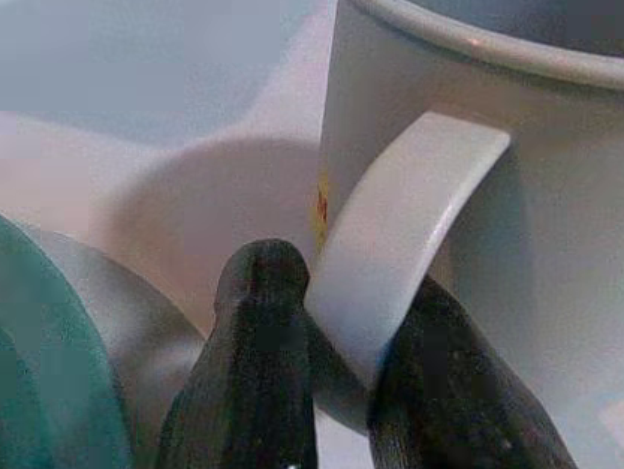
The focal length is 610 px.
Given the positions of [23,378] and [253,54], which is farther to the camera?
[253,54]

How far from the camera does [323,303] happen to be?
7.4 cm

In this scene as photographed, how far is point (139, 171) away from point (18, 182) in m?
0.04

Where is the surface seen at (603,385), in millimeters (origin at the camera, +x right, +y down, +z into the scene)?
(66, 34, 141)

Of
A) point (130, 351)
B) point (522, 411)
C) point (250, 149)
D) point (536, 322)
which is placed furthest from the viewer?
point (250, 149)

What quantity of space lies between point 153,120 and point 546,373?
0.15 m

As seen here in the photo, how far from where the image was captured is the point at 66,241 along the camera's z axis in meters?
0.17

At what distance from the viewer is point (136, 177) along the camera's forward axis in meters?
0.19

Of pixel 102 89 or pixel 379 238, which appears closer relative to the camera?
pixel 379 238

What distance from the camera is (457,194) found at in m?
0.08

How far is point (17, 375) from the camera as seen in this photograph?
0.12 m

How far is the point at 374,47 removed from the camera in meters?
0.10

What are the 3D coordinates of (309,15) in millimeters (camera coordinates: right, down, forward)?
(-1, -94, 260)

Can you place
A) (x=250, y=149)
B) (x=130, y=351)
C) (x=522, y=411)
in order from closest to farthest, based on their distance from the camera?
(x=522, y=411), (x=130, y=351), (x=250, y=149)

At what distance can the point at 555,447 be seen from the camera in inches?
2.46

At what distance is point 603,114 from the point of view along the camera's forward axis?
0.271ft

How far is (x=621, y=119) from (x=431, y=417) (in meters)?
0.05

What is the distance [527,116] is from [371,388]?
43mm

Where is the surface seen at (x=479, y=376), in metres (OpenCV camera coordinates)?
(0.018, 0.015, 0.065)

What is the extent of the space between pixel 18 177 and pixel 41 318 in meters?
0.07

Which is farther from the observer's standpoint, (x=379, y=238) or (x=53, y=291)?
(x=53, y=291)

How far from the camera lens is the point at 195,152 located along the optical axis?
0.650 ft

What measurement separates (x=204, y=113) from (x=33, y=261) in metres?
0.09
